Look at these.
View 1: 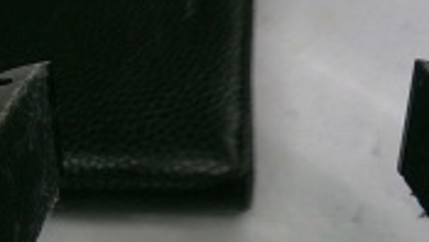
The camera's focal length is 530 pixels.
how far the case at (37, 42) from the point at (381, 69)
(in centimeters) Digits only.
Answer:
9.9
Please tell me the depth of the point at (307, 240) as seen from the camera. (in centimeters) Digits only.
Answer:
12.5
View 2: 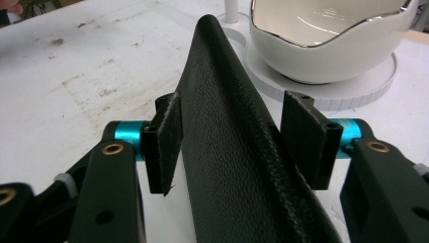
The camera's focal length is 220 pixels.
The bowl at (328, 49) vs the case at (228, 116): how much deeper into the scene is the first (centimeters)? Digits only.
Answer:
5.8
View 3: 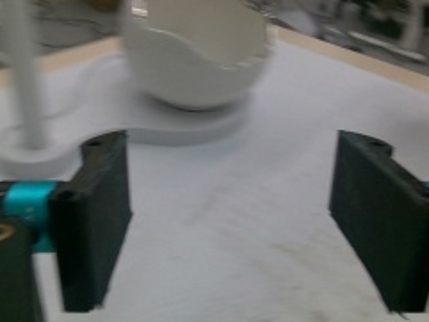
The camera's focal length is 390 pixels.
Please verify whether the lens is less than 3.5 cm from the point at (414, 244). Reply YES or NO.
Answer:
NO
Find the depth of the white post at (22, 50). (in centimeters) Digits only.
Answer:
23.6
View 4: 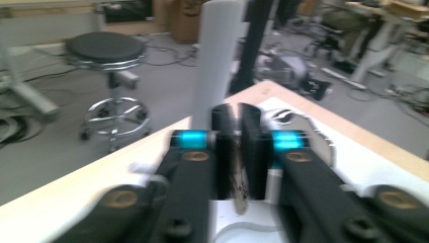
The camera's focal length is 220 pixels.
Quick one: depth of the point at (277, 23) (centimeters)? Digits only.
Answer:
353.2
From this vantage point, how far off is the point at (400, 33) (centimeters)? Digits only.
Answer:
232.2
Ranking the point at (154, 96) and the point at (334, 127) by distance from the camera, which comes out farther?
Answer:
point at (154, 96)
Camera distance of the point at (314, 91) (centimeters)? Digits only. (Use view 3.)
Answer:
45.4
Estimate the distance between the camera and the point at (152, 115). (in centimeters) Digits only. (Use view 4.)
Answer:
142.4
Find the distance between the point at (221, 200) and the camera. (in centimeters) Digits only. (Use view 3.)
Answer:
28.3
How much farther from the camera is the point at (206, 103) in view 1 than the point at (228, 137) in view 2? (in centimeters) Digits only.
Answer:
3.2
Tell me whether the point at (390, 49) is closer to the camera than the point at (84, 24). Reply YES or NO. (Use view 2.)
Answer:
YES
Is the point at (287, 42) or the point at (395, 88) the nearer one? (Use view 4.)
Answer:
point at (395, 88)
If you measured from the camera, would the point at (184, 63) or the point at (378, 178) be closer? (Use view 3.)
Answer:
point at (378, 178)
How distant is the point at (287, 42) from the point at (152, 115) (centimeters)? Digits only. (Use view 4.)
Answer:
251.5
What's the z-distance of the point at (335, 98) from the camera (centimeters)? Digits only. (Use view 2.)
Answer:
20.8
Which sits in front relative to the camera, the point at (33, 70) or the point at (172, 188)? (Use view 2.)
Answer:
point at (172, 188)
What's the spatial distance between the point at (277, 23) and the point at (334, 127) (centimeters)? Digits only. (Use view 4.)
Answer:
347.3
